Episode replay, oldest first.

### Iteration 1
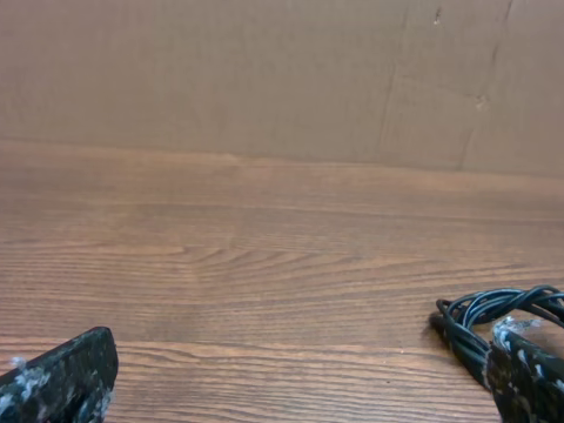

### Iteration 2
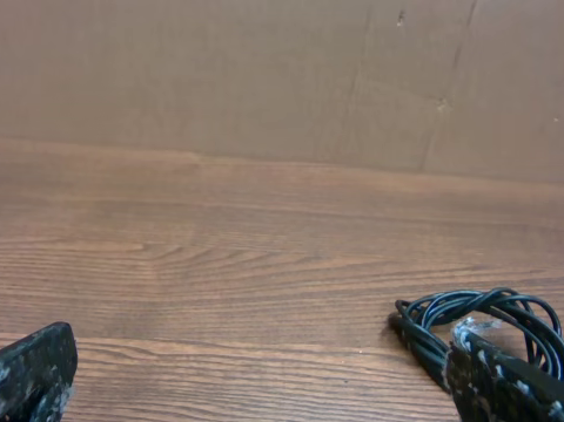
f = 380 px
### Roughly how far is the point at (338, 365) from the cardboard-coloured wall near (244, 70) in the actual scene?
The distance is about 0.427 m.

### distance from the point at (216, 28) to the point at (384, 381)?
I get 0.479 m.

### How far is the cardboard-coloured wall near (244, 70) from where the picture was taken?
I'd say 0.554 m.

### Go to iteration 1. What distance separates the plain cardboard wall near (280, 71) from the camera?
I'd estimate 0.557 m.

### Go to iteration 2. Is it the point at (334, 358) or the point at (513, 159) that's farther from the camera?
The point at (513, 159), it's more distant.

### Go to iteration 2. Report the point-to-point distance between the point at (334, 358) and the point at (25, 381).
Close to 0.255 m.

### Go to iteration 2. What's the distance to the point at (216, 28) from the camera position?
About 0.524 m.

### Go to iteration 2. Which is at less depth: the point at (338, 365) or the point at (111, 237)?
The point at (338, 365) is nearer the lens.

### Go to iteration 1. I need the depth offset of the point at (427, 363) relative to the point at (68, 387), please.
I'd say 0.210 m.

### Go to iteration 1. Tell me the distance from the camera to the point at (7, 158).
Its depth is about 0.552 m.

